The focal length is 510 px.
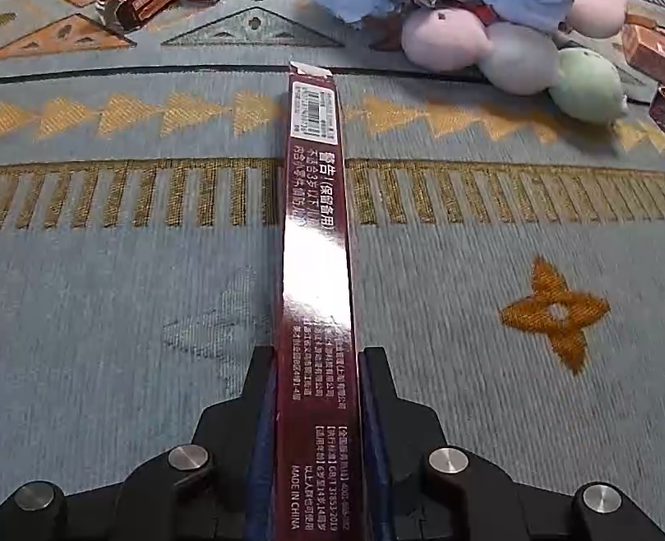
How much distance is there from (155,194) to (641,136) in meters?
0.237

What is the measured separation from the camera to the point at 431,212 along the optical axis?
0.171m

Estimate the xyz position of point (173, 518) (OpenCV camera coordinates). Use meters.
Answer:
(-0.022, 0.036, 0.064)

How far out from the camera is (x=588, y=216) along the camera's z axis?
183 mm

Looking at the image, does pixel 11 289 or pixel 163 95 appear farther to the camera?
pixel 163 95

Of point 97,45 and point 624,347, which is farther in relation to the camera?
point 97,45

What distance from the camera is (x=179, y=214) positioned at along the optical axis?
15.7cm

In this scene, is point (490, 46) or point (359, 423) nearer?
point (359, 423)

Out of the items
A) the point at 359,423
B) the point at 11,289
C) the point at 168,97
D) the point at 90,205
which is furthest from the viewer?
the point at 168,97

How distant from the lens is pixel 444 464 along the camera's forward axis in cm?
7.7

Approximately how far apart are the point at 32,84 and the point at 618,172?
0.881 feet

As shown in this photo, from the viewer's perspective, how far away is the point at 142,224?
152mm

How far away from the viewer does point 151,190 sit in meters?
0.160

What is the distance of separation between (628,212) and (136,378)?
0.196 meters

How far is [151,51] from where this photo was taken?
205 mm

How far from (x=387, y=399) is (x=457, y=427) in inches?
1.67

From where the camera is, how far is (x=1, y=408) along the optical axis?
11.2 cm

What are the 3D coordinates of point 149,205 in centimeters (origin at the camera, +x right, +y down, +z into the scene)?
(-6.0, -2.1, 15.7)

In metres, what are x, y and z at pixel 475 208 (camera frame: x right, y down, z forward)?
(0.052, -0.022, 0.176)

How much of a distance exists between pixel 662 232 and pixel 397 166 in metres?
0.122

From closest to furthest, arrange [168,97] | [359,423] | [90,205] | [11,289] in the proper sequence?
[359,423], [11,289], [90,205], [168,97]

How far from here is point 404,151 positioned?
7.37 inches

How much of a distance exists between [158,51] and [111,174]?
80 mm
